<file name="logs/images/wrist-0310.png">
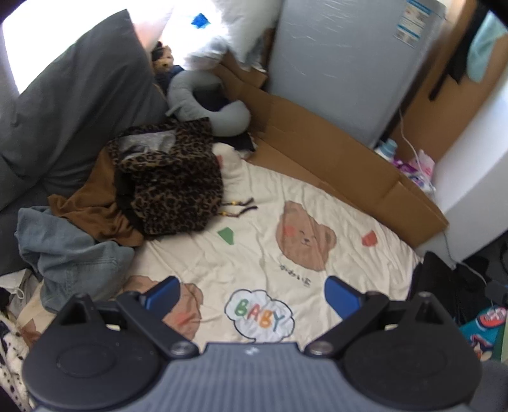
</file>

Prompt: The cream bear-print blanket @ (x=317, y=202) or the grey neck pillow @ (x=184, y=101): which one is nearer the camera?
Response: The grey neck pillow.

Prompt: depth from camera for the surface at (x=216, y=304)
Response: Looks like 53.6 centimeters.

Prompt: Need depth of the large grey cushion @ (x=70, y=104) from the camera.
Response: Looks like 39.5 centimeters.

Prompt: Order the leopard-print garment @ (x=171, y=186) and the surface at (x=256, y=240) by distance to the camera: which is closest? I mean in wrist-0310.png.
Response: Going with the leopard-print garment @ (x=171, y=186).

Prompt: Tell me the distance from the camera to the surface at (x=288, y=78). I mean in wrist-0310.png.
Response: Estimated at 65.3 centimeters.

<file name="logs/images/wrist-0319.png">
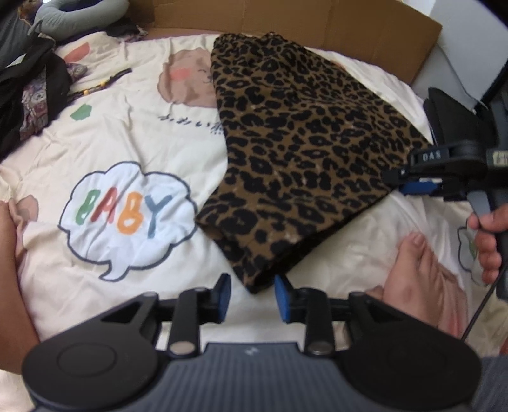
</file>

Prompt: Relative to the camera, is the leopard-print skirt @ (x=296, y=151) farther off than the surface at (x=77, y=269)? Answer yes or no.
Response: yes

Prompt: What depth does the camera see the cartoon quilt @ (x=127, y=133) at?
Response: Roughly 25.7 centimeters.

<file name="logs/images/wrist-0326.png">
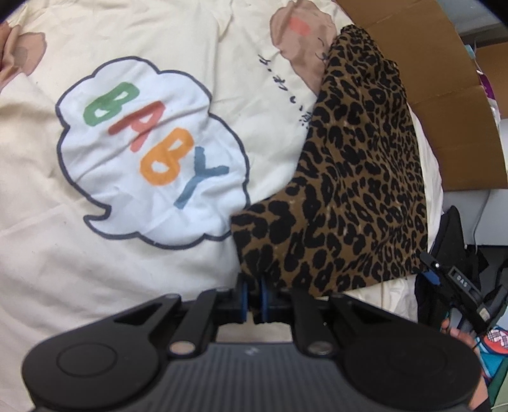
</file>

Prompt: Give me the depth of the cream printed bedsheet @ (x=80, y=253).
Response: Somewhere near 11.9 centimeters.

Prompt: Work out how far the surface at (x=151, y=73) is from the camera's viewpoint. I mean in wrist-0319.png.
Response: 32.8 centimeters, roughly.

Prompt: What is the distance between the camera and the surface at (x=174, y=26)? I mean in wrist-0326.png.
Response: The camera is 15.1 centimeters from the surface at (x=174, y=26).

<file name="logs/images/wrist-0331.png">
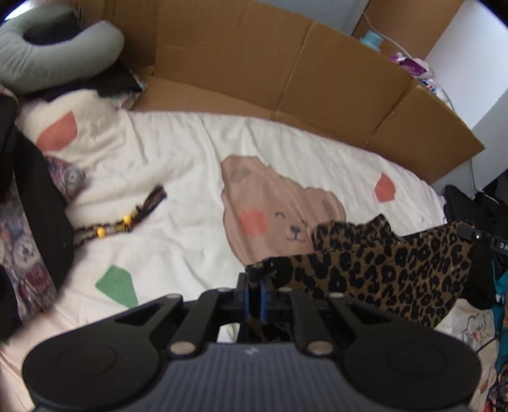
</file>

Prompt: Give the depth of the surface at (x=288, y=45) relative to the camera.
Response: It's 29.8 centimeters away.

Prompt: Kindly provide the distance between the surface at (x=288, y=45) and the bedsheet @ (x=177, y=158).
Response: Roughly 25.5 centimeters.

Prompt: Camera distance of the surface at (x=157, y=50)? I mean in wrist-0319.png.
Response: It's about 36.3 centimeters away.

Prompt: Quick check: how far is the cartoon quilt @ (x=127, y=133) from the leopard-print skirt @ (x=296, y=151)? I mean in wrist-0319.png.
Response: Approximately 21.4 centimeters.

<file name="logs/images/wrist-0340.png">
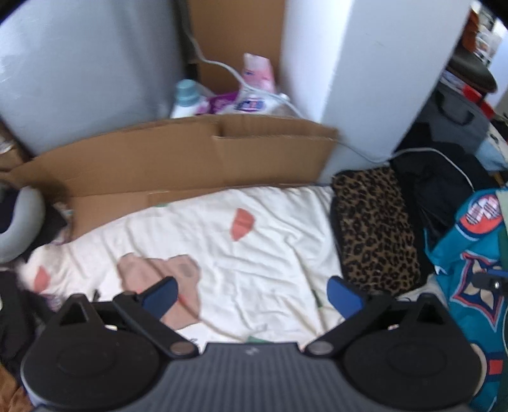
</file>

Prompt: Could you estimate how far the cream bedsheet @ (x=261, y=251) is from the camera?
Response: Maybe 50.8 centimeters.

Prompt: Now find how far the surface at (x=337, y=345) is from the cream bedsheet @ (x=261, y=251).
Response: Straight line: 44.8 centimeters.

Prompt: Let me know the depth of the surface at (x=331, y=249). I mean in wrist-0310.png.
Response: Depth: 65.3 centimeters.

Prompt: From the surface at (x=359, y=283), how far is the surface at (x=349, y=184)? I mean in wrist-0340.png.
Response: approx 22.1 centimeters

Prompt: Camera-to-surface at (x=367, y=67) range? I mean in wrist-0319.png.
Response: The depth is 36.5 centimeters.

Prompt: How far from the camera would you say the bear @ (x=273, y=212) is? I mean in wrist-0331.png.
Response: Maybe 30.7 centimeters.

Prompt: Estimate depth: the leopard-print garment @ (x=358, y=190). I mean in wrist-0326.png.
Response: About 24.5 centimeters from the camera.

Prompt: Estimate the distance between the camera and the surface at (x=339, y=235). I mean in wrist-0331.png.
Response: It's roughly 28.8 centimeters from the lens.

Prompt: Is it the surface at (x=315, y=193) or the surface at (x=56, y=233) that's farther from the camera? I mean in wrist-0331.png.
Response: The surface at (x=315, y=193) is the more distant one.

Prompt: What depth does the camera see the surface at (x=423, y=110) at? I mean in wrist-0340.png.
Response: Estimated at 53.0 centimeters.

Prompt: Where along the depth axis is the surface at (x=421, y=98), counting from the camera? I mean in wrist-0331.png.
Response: Around 31.2 centimeters.

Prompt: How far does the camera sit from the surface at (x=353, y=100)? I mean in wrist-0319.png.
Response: I'd estimate 31.0 centimeters.

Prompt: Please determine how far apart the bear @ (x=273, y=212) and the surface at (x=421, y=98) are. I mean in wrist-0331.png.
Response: Approximately 36.4 centimeters.

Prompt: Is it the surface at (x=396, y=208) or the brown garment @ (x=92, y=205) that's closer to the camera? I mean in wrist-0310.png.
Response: Closer: the brown garment @ (x=92, y=205)

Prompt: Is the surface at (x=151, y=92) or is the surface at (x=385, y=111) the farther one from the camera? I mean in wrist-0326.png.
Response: The surface at (x=385, y=111), I'd say.

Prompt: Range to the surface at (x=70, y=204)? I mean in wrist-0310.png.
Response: 44.3 centimeters from the camera.

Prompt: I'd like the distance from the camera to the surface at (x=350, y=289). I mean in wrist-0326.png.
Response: I'd say 23.0 centimeters.

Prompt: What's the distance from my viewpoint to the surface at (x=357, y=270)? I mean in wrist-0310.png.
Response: I'd estimate 63.3 centimeters.

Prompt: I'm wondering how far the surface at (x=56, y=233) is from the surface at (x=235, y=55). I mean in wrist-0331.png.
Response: About 38.4 centimeters.

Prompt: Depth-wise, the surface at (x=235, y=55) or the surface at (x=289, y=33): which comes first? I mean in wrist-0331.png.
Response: The surface at (x=289, y=33), by the look of it.

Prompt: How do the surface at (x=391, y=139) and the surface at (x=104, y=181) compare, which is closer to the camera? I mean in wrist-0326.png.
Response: The surface at (x=104, y=181) is nearer.

